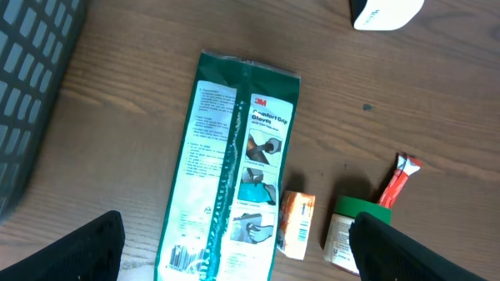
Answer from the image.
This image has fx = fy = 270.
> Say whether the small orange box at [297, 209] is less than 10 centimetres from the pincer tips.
No.
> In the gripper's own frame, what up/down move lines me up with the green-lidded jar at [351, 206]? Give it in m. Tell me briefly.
Move 0.167 metres down.
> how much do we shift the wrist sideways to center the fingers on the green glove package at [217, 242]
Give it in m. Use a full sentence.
The left/right gap between the gripper fingers and the green glove package at [217, 242] measures 0.020 metres left.
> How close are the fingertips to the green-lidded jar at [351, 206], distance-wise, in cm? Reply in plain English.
Straight-line range from the fingertips to the green-lidded jar at [351, 206]: 30.0 centimetres.
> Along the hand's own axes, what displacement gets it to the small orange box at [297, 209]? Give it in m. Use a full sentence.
Move the gripper 0.074 metres right, 0.153 metres down and 0.177 metres forward.
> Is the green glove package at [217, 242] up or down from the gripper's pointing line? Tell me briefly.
You'd move down.
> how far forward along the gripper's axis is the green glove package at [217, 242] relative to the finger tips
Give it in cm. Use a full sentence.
The approach-axis offset between the TCP and the green glove package at [217, 242] is 15.2 centimetres.
